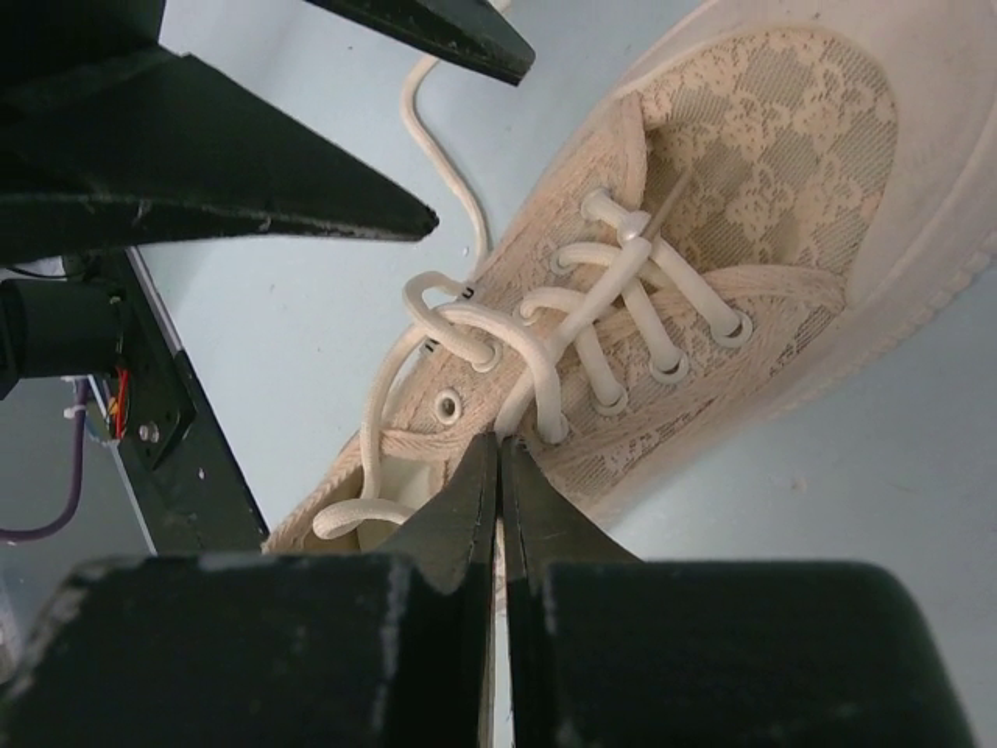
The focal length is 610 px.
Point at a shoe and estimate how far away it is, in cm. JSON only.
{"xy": [773, 201], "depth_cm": 14.2}
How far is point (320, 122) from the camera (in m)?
0.292
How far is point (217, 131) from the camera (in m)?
0.136
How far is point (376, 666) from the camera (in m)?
0.032
